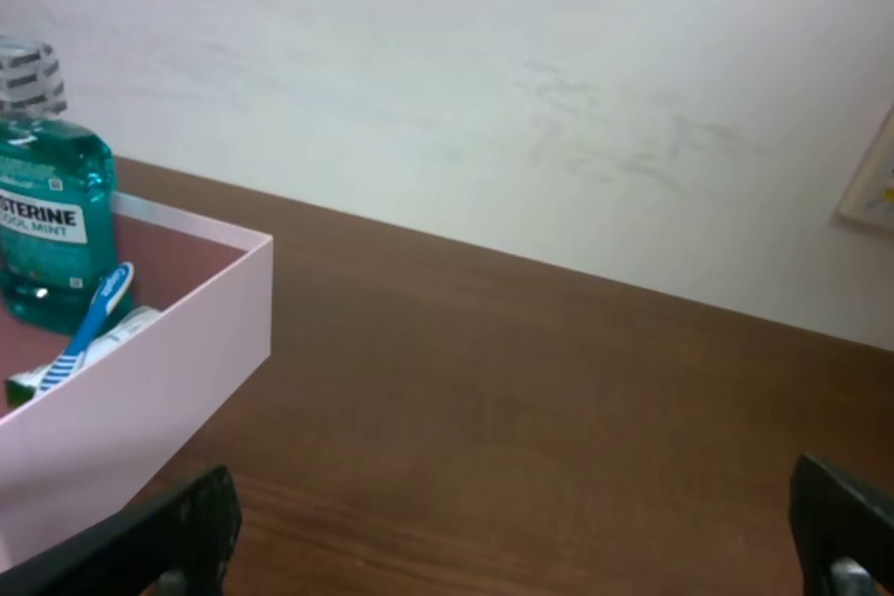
[INFO] Euclidean distance to the teal bottle from fingertips: 33.6 cm
[INFO] end effector lateral offset to the box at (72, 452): Left: 17.4 cm
[INFO] the box along-axis distance ahead of gripper: 9.8 cm
